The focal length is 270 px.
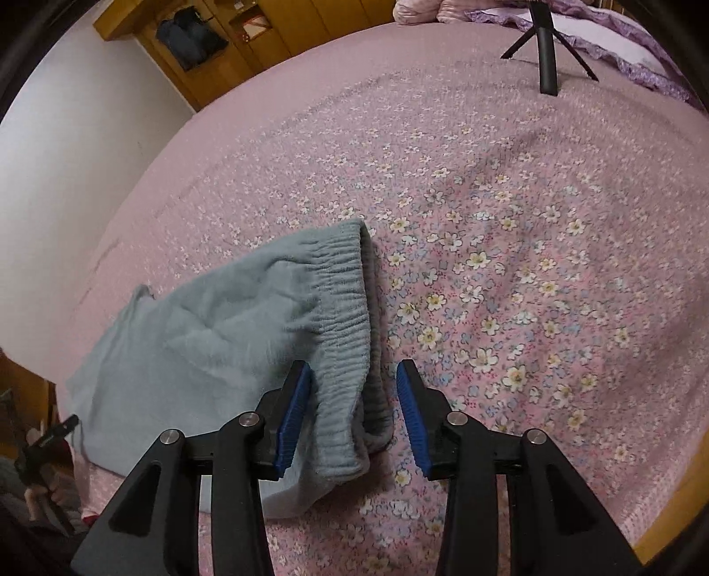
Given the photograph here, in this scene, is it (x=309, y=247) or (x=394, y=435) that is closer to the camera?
(x=394, y=435)

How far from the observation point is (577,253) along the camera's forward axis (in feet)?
0.37

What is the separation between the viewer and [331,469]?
9.4 cm

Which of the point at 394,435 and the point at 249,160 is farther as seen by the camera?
the point at 249,160

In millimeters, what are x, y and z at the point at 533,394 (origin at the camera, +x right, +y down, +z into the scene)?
(78, 42, 95)

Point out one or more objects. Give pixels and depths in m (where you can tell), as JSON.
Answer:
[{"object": "pants", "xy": [212, 346], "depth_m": 0.153}, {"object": "black tripod", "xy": [547, 48]}]

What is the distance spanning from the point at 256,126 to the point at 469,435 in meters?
0.47

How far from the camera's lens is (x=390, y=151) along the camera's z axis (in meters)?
0.20

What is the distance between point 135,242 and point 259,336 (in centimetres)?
40.6

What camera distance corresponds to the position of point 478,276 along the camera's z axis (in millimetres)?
130

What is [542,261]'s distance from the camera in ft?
0.39

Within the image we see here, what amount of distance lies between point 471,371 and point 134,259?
449mm

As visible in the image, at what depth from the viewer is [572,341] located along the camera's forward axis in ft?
0.31

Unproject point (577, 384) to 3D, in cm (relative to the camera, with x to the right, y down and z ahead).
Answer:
(9.9, 3.8, 8.7)

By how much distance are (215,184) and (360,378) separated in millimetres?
315

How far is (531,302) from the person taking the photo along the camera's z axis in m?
0.11

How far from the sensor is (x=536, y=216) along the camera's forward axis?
13.1 cm

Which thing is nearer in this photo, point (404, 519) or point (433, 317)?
point (404, 519)
